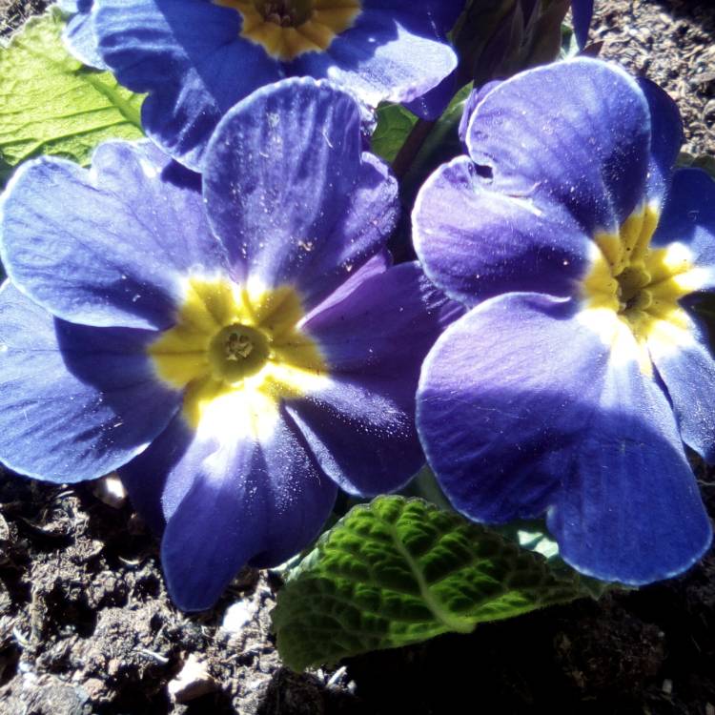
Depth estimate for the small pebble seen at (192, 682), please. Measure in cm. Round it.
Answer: Roughly 19cm.
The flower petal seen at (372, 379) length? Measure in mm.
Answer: My estimate is 23mm.
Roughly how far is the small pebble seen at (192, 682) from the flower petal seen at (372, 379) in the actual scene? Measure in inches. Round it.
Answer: Straight line: 2in.
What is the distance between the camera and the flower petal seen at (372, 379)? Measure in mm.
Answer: Around 154mm.
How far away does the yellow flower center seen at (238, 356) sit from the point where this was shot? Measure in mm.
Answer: 164mm from the camera.
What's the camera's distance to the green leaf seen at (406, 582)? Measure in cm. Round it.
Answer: The depth is 17cm.
